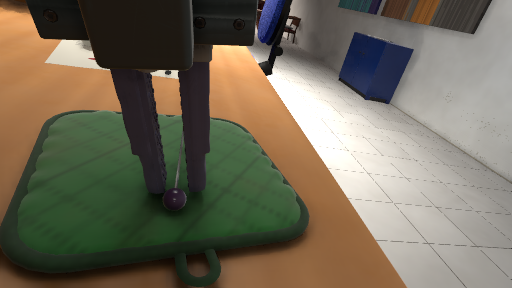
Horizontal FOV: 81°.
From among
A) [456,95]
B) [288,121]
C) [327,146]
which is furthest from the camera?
[456,95]

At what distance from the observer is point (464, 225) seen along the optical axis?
165.4 cm

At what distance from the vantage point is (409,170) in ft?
7.052

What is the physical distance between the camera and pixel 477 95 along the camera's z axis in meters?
2.782

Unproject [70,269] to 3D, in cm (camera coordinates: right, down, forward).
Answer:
(-9.0, 6.1, 14.5)

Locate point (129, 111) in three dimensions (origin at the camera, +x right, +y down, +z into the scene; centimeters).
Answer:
(-6.4, -1.6, 15.0)

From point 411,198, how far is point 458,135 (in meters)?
1.596

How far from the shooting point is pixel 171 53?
9.9cm

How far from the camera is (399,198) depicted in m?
1.751

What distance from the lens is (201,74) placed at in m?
0.141

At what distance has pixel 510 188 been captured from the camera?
2.304 m

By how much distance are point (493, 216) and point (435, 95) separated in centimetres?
179.2

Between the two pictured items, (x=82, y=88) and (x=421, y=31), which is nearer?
(x=82, y=88)

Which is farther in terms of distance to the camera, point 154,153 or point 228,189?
point 228,189

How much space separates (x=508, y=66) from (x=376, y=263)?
321.1cm

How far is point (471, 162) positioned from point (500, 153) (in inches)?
8.45

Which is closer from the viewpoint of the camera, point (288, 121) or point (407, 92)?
point (288, 121)

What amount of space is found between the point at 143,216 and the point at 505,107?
322.0 centimetres

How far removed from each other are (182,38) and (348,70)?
449.2 centimetres

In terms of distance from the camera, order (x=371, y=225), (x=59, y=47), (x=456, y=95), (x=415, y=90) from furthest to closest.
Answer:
(x=415, y=90) → (x=456, y=95) → (x=371, y=225) → (x=59, y=47)

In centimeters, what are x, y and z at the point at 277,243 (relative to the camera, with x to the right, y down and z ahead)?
(1.5, 6.7, 20.2)

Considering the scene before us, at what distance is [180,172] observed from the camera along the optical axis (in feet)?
0.749

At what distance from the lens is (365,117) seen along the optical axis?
122.00 inches
